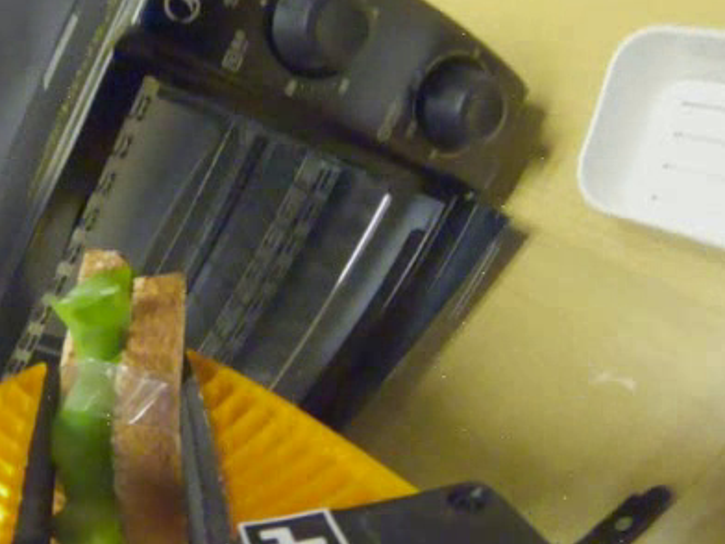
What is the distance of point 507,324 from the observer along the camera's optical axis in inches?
11.13

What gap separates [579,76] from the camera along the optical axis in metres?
0.279

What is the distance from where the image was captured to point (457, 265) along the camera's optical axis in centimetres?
26.5

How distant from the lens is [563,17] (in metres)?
0.289

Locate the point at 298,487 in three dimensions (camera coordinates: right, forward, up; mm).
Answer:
(-7, 99, -43)

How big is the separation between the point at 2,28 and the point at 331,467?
0.572 metres

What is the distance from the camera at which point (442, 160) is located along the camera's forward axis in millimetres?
235

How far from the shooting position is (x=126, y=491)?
0.113 m

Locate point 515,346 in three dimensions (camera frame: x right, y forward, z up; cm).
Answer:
(7.5, 27.7, -4.2)

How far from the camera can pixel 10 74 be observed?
47.4 cm

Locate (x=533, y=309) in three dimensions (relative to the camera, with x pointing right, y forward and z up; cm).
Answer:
(8.3, 27.5, -2.4)

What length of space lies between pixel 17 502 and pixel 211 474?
0.033 meters

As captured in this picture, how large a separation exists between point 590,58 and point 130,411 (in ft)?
0.897

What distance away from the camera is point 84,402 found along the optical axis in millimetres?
118

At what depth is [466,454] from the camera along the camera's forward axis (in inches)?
10.78
